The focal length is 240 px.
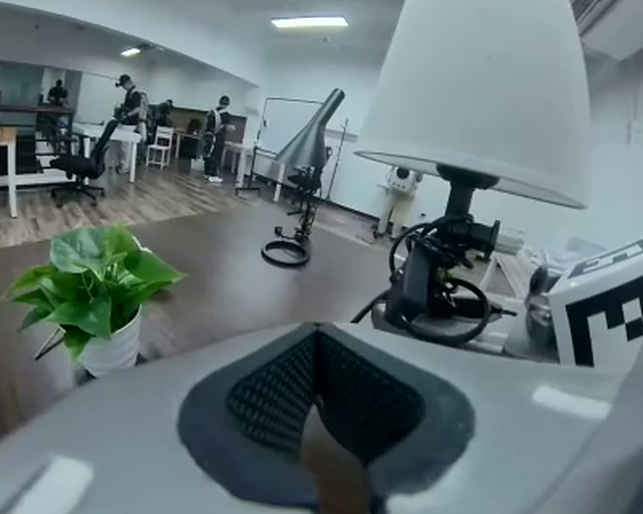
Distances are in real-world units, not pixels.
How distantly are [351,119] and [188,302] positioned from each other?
4073 mm

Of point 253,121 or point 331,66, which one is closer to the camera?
point 331,66

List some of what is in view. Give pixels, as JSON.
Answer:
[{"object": "lamp", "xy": [486, 63]}]

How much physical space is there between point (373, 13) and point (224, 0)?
2414 mm

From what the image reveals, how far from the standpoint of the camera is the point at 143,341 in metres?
0.313

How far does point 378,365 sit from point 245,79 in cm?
493.7

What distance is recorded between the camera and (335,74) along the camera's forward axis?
11.262ft

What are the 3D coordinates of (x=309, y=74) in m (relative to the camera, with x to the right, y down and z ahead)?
(-0.201, -3.276, 3.575)

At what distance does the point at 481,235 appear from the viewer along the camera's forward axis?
141 mm

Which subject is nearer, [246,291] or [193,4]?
[246,291]

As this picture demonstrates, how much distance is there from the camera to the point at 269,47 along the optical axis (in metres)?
3.499

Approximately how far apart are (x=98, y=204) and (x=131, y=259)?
2744 mm

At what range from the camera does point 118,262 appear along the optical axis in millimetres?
214

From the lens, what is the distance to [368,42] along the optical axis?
2.939 metres

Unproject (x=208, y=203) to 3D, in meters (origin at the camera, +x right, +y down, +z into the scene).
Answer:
(-1.460, -0.654, 2.866)

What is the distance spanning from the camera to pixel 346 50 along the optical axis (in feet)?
10.511

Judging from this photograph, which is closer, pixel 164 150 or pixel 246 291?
pixel 246 291

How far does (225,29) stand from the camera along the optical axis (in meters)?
2.678
